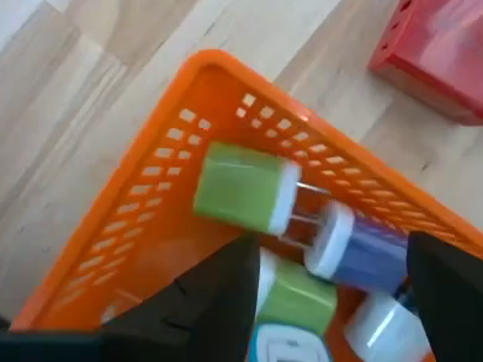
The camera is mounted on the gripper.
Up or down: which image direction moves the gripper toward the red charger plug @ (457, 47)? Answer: Up
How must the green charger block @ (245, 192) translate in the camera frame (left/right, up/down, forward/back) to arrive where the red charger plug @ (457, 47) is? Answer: 81mm right, 56mm up and 6mm forward
